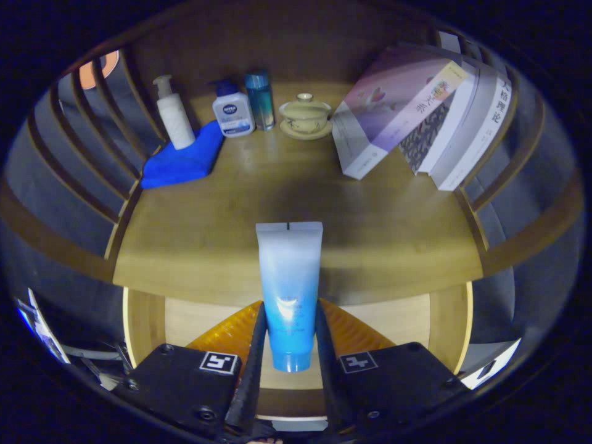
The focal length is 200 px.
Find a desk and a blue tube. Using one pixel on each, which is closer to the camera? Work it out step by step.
Desk: at (387, 235), depth: about 21.0 cm
Blue tube: at (289, 290), depth: about 11.5 cm
Comparison: 11.5 < 21.0
Closer: blue tube
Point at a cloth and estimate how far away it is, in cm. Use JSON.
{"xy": [183, 161], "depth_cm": 26.0}
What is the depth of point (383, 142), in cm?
18.9
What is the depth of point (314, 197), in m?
0.243
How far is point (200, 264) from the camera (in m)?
0.204
